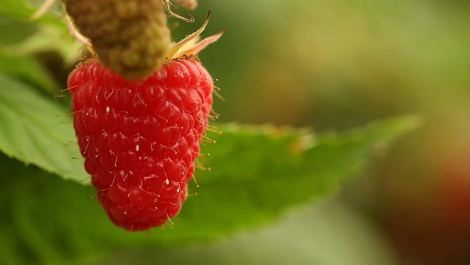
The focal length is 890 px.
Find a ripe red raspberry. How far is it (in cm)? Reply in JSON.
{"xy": [141, 137], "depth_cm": 12.7}
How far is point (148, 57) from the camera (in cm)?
11.1
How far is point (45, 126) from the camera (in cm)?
15.0
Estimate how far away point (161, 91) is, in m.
0.13
